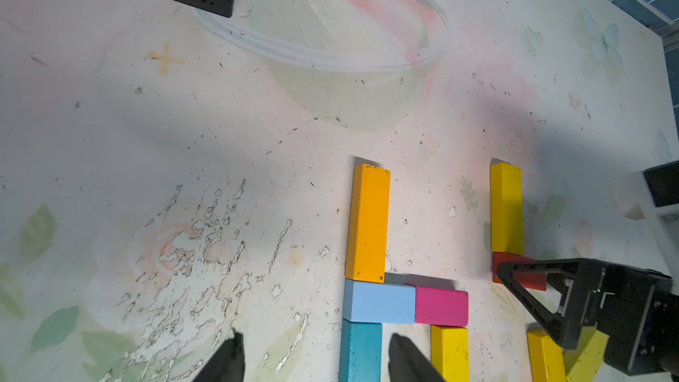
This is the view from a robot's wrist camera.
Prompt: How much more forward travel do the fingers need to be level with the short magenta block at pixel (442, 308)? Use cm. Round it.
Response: About 10 cm.

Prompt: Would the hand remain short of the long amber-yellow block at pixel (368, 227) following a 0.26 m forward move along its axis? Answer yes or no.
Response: No.

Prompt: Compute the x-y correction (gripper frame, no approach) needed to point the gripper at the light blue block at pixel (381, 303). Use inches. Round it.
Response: 2 in right, 3 in down.

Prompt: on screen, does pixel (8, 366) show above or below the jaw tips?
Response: Below.

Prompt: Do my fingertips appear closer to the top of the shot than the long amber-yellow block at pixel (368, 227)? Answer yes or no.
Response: No.

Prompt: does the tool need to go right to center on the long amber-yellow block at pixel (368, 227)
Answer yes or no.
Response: Yes.

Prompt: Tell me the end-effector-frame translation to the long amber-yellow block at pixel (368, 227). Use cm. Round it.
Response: 4 cm right, 4 cm down, 12 cm forward.

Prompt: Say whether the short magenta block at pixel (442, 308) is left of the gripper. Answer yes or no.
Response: No.

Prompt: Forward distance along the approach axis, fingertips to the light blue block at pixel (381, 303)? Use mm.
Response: About 87 mm.

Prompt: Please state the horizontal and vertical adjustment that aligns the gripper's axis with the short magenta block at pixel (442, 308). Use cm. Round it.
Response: 11 cm right, 11 cm down.

